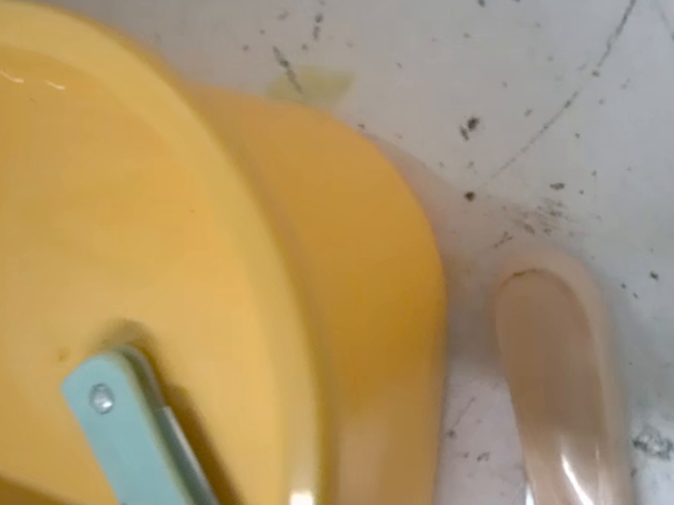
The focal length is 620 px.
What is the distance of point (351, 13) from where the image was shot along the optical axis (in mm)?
141

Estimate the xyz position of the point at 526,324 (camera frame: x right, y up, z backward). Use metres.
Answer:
(0.036, -0.013, -0.116)

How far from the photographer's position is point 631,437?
0.386ft

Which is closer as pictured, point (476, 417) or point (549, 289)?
point (549, 289)

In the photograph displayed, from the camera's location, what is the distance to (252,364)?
0.167 meters

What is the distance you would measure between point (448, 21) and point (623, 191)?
5.0 cm

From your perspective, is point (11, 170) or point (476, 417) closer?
point (476, 417)

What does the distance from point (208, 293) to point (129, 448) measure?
0.040 metres

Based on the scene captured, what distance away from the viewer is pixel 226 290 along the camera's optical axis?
0.167 m

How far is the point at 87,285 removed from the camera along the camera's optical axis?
0.636 ft

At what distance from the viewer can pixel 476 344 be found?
135 millimetres

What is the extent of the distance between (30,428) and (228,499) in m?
0.069

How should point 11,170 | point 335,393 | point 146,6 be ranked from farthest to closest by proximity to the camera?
1. point 11,170
2. point 146,6
3. point 335,393

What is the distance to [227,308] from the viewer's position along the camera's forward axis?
16.8 cm

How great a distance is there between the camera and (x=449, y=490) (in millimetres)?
144

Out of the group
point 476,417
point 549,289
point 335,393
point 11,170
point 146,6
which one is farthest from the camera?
point 11,170

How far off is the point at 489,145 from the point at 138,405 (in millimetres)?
106

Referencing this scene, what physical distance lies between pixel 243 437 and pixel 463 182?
8.4 cm

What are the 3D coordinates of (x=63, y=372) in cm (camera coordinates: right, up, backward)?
(-6.9, -3.0, -20.4)

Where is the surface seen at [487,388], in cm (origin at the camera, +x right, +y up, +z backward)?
(3.3, -2.8, -13.5)

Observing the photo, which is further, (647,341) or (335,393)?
(647,341)

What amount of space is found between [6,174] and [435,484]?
14.1 centimetres

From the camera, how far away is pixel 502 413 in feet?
0.438
